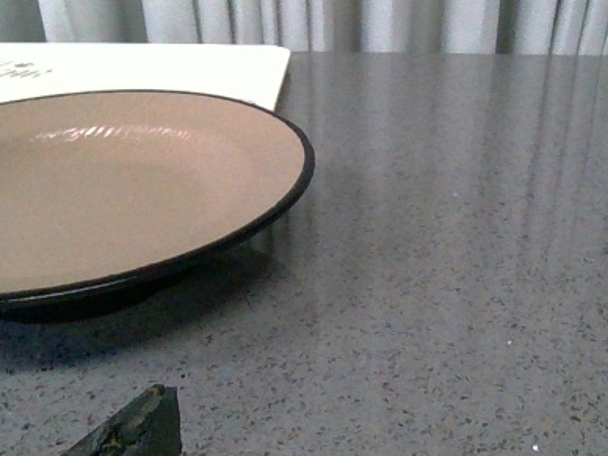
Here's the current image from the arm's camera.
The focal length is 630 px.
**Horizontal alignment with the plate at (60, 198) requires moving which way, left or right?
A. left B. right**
A

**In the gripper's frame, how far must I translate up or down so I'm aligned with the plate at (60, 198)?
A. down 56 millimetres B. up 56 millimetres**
A

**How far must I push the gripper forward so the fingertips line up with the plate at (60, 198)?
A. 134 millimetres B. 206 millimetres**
B

